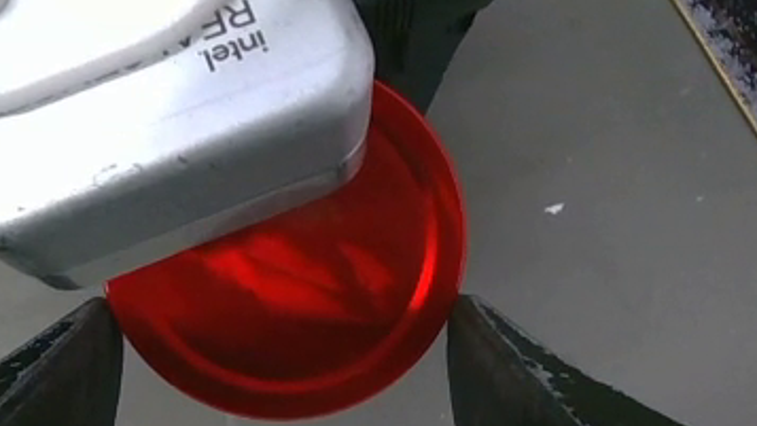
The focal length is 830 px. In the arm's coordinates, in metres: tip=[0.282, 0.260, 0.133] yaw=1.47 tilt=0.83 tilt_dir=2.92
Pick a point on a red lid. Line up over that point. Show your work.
Red lid: pixel (297, 314)
Spot straight below the gripper: (284, 318)
Offset right in the image ≈ 0.002 m
Offset up in the image ≈ 0.001 m
Image right, in the arm's axes = (cos(yaw), sin(yaw)) = (cos(1.47), sin(1.47)) = (0.101, 0.995)
Image up, in the arm's axes = (-sin(yaw), cos(yaw)) = (-0.995, 0.101)
Move = offset right × image right + offset up × image up = 0.002 × (0.101, 0.995) + 0.001 × (-0.995, 0.101) = (-0.001, 0.002) m
Target = tip + move = (0.282, 0.260) + (-0.001, 0.002) = (0.281, 0.262) m
Distance to move = √((-0.001)² + 0.002²) = 0.002 m
Lined up already (within 0.02 m)? 0.002 < 0.02, so yes
